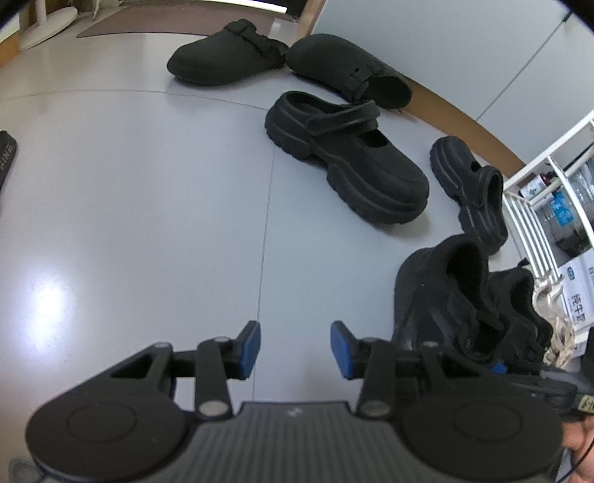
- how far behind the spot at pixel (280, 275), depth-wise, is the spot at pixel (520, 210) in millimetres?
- 323 mm
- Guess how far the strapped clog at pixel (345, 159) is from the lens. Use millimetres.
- 321 mm
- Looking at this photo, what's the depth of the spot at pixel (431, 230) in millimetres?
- 399 mm
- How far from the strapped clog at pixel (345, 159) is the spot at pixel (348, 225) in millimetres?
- 84 mm
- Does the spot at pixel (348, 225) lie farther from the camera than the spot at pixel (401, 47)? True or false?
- false
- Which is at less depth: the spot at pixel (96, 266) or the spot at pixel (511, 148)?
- the spot at pixel (96, 266)
